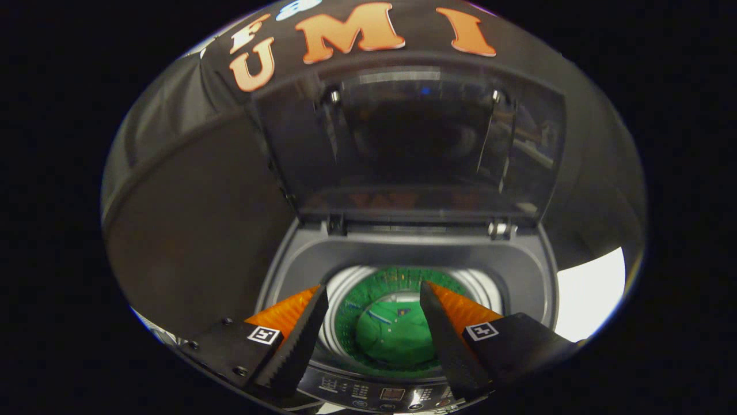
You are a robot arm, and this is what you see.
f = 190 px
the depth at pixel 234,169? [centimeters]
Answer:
Along the camera's viewing axis, pixel 234,169 is 22.5cm out.
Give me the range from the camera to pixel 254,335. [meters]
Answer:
Looking through the camera, pixel 254,335 is about 0.061m away.
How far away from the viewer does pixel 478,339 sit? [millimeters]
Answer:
Pixel 478,339 is at a depth of 61mm.
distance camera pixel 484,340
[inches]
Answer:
Along the camera's viewing axis, pixel 484,340 is 2.3in out.
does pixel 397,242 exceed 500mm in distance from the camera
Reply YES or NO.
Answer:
NO
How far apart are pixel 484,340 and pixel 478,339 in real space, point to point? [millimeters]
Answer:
The distance from pixel 484,340 to pixel 478,339 is 4mm.
